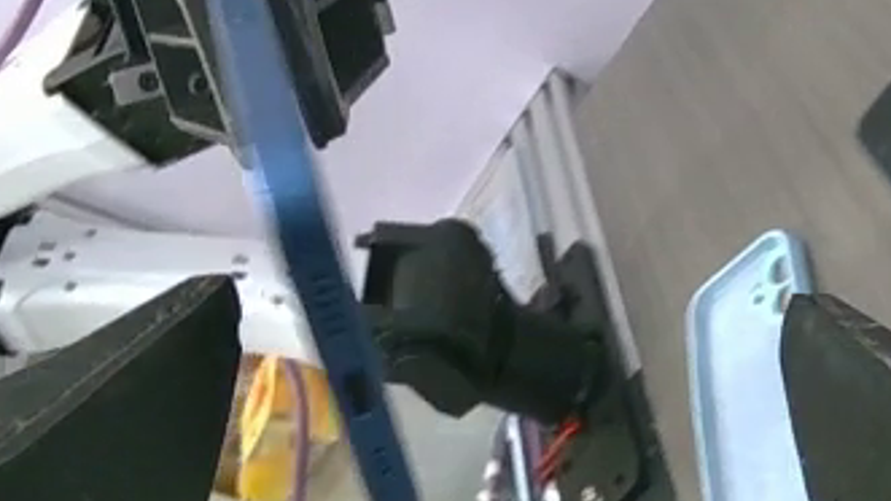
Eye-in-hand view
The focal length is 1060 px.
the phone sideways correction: 26mm to the left
